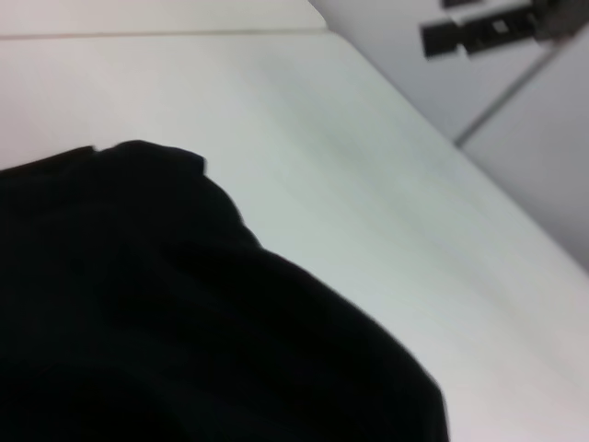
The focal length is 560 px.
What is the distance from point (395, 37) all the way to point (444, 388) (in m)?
0.431

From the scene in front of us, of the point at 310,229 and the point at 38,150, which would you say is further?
the point at 310,229

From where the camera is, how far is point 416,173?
53.4cm

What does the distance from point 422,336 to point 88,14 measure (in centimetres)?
31.3

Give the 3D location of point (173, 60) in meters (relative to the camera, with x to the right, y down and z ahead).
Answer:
(-0.084, -0.120, 0.413)

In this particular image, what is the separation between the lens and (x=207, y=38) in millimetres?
467

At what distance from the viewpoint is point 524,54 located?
57.7 cm

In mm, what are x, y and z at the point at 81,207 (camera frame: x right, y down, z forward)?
(-98, -8, 268)

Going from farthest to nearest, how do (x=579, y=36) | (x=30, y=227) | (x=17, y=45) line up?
(x=579, y=36) > (x=17, y=45) > (x=30, y=227)

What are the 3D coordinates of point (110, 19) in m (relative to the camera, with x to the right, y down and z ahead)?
(-0.125, -0.144, 0.398)

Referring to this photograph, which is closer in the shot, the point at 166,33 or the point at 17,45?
the point at 17,45

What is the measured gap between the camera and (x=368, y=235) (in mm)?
413

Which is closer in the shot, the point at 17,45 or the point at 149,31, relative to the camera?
the point at 17,45

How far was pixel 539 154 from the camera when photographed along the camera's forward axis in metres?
0.604

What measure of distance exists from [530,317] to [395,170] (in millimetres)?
169

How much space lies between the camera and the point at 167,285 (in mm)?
260

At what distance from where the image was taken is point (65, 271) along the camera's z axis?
9.59 inches

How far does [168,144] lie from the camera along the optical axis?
1.140ft

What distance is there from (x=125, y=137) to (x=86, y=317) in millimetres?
130

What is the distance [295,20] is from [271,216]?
12.96 inches

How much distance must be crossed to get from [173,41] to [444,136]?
34.4cm

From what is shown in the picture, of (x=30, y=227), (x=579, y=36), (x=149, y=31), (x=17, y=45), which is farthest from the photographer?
(x=579, y=36)

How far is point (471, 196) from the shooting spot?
1.886 feet
